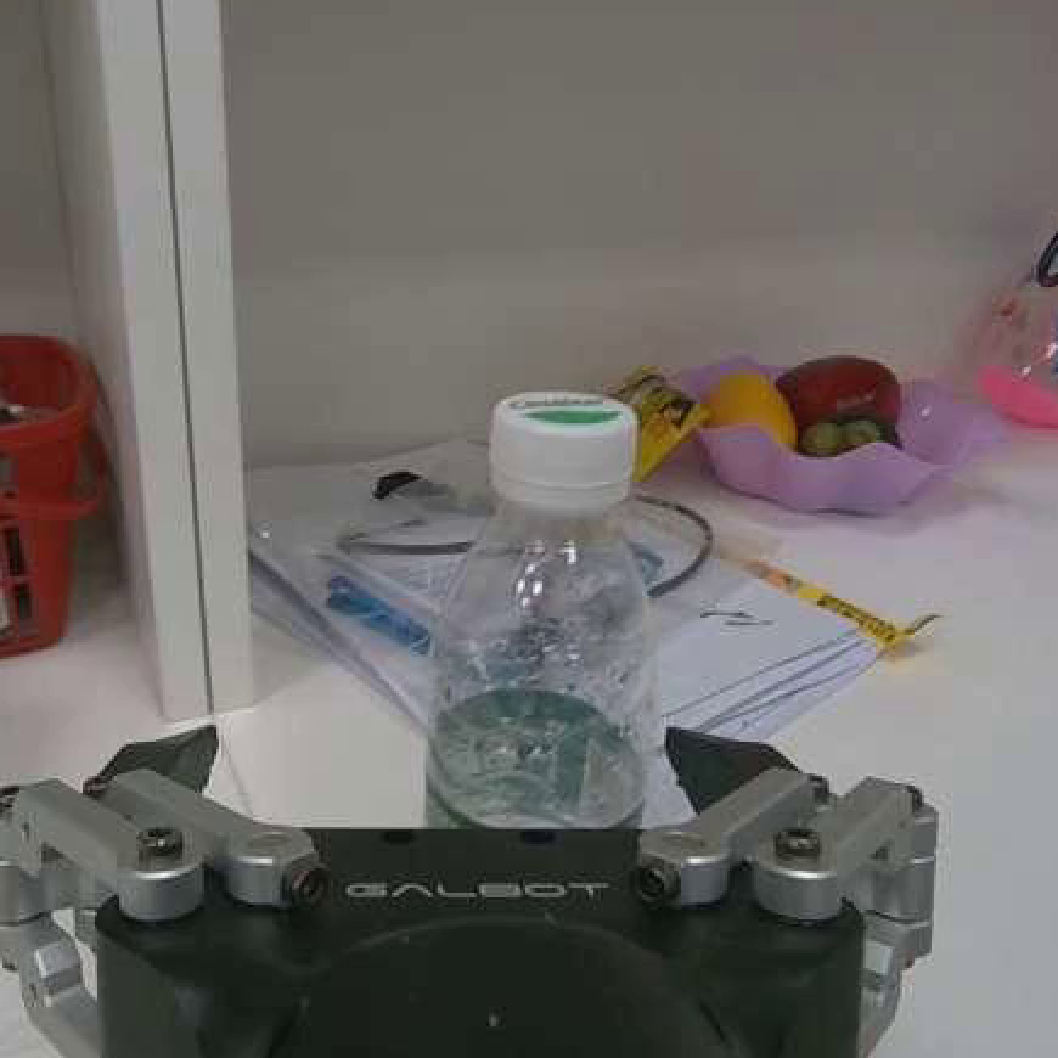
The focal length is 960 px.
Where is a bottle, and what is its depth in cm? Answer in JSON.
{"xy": [541, 726], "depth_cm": 21.4}
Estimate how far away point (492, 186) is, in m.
0.61
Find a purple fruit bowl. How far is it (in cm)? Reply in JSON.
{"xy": [947, 429], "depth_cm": 64.2}
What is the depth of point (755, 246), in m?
0.71
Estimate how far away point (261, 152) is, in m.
0.55
